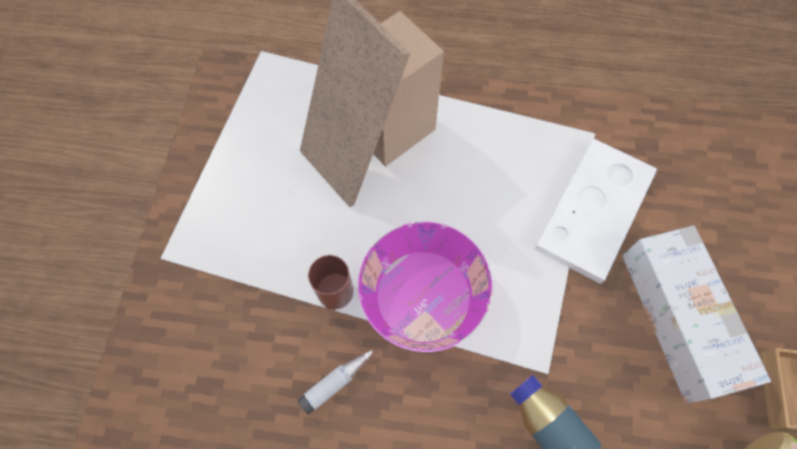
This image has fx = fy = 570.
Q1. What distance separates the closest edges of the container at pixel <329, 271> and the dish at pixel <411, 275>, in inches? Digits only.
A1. 0.3

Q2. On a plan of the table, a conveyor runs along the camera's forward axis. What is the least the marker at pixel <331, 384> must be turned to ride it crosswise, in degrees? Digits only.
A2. 39

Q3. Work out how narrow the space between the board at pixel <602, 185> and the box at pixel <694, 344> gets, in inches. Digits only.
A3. 0.3

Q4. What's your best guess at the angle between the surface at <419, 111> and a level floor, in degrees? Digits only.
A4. 90

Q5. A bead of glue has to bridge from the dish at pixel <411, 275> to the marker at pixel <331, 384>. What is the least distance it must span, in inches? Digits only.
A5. 1.0

